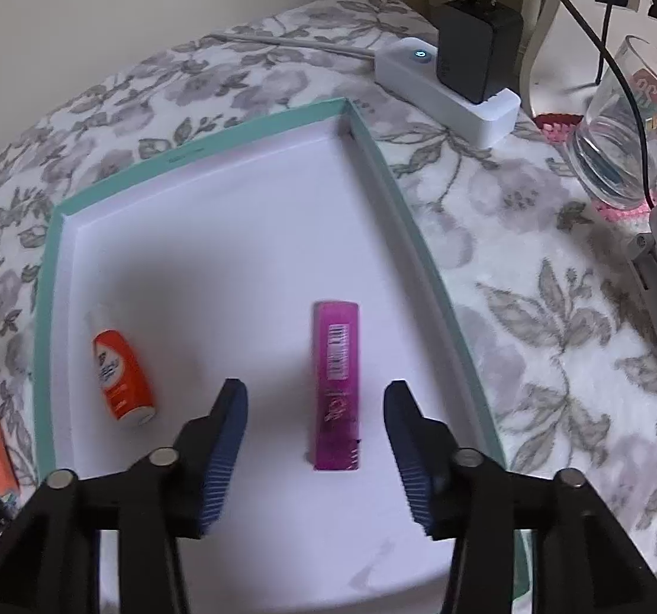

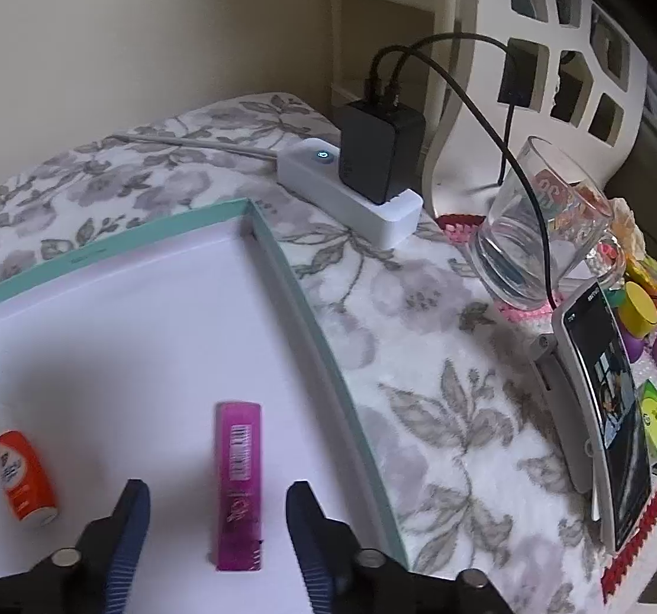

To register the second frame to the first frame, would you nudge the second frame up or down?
up
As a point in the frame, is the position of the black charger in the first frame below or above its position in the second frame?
above
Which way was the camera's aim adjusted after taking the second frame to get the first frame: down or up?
down
